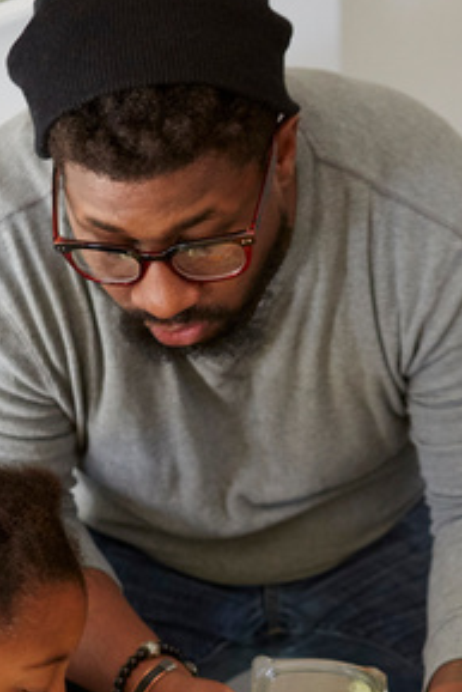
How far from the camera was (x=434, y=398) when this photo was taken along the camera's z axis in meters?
1.56

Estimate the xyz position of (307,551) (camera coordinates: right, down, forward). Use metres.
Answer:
(0.08, 0.21, 1.71)

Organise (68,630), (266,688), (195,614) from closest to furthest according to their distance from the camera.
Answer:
(68,630), (266,688), (195,614)

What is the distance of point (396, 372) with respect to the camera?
1.58 metres

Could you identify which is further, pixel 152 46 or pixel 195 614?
pixel 195 614

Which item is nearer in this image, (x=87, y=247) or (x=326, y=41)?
(x=87, y=247)

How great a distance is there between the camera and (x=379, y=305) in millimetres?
1541

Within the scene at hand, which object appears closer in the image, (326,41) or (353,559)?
(353,559)

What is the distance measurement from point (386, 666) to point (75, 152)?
66 cm

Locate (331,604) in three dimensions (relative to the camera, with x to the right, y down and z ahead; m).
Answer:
(0.10, 0.27, 1.71)

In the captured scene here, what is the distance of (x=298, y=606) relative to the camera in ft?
5.63

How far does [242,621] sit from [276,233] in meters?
0.45

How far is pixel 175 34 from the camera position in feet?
4.27

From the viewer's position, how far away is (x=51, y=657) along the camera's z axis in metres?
1.12

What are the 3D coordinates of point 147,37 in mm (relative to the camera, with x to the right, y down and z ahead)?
(-63, -231, 1301)

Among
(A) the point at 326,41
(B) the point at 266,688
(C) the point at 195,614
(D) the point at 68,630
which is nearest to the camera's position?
(D) the point at 68,630

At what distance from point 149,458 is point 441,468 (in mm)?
279

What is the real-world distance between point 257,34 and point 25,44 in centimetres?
18

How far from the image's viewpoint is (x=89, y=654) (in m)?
1.47

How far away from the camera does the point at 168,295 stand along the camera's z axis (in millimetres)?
1379

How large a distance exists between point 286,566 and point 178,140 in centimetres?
57

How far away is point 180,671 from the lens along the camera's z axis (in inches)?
56.3

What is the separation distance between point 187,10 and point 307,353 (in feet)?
1.21
